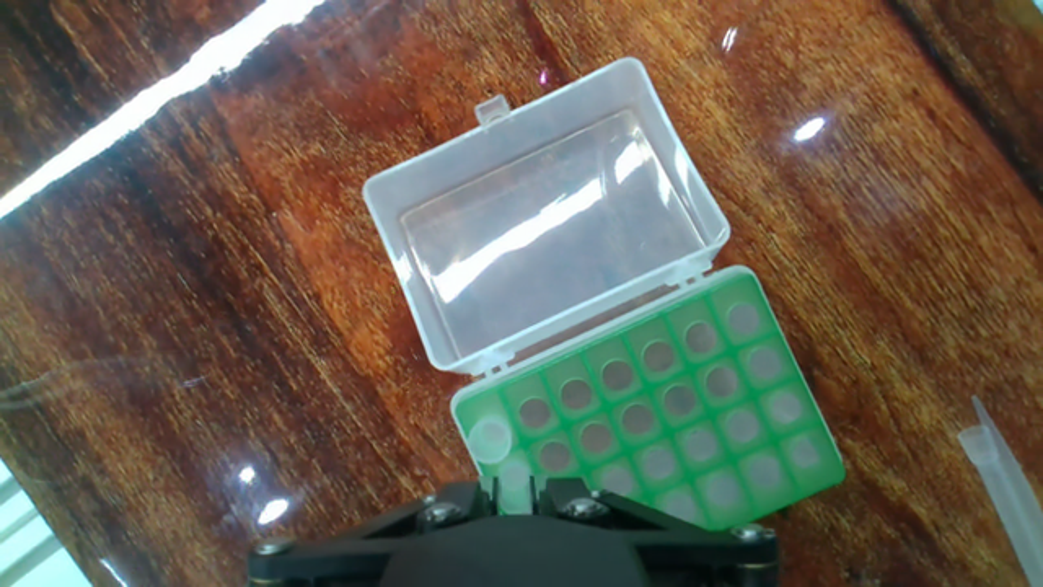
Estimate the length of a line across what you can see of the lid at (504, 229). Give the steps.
Physical size ≈ 16.0 cm
Edges: (399, 279), (681, 146)
Size in pixels = √((681 - 399)² + (279 - 146)²) = 312 px
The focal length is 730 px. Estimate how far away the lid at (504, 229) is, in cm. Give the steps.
Depth = focal length · physical size / size in pixels = 730 · 16.0 / 312 = 37.4 cm
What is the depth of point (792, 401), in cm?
26.9
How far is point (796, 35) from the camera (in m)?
0.401
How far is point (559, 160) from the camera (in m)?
0.399
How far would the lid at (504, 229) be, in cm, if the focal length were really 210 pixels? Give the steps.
Depth = focal length · physical size / size in pixels = 210 · 16.0 / 312 = 10.8 cm
